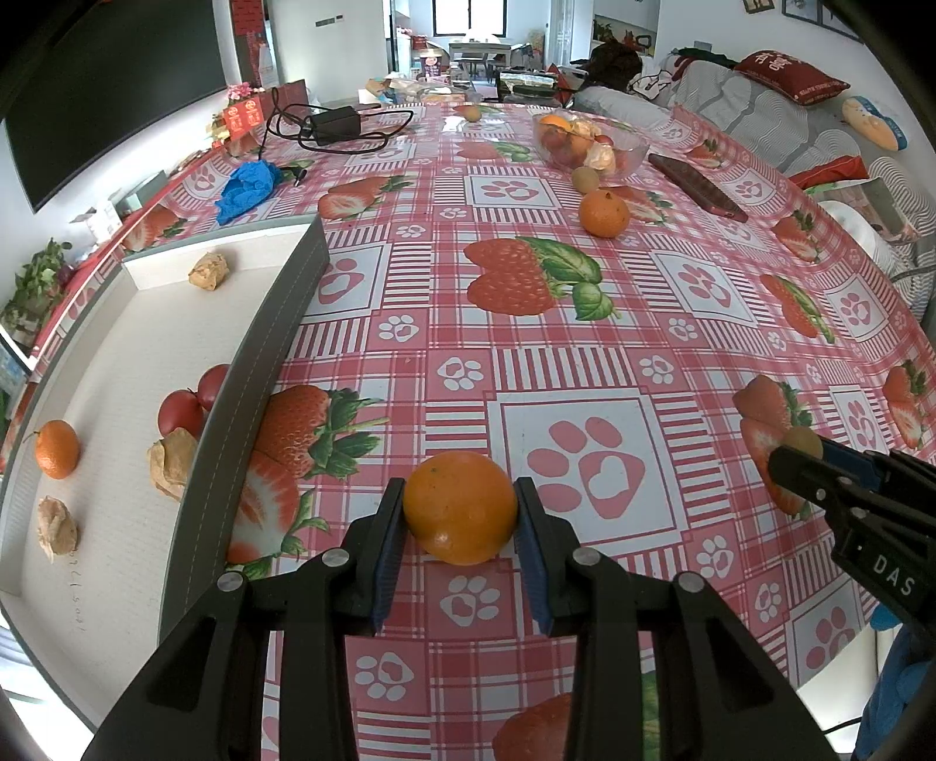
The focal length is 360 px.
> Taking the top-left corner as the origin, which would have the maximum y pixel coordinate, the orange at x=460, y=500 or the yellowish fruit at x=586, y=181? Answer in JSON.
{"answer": "the orange"}
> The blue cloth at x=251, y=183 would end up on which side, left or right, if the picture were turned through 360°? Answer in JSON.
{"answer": "left"}
